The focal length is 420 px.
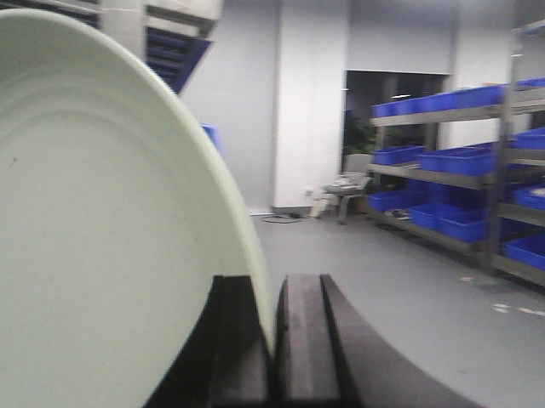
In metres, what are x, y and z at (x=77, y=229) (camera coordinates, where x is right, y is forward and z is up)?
(-0.072, 0.157, -0.015)

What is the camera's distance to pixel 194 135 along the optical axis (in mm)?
112

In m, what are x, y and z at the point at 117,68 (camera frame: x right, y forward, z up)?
(-0.050, 0.136, 0.039)

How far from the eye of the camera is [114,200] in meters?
0.15

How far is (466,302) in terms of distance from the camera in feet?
7.46

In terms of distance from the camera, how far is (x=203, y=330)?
0.09 metres

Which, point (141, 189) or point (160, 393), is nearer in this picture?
point (160, 393)

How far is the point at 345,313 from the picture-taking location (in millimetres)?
92

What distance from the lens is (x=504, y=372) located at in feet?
5.38

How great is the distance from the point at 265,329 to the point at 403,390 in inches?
1.27

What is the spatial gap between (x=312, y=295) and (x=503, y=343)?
6.904ft

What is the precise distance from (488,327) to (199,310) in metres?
2.21

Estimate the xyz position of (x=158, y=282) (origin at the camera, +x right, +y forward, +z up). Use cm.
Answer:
(-3.8, 14.3, -3.1)

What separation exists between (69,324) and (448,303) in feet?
7.88

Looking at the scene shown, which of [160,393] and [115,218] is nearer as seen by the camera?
[160,393]

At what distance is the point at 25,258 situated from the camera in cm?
16.6

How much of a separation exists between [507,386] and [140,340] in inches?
71.19

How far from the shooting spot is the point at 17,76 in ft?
0.53

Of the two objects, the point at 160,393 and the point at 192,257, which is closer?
the point at 160,393

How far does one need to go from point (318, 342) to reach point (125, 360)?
0.09 metres

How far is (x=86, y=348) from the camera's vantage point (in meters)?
0.15
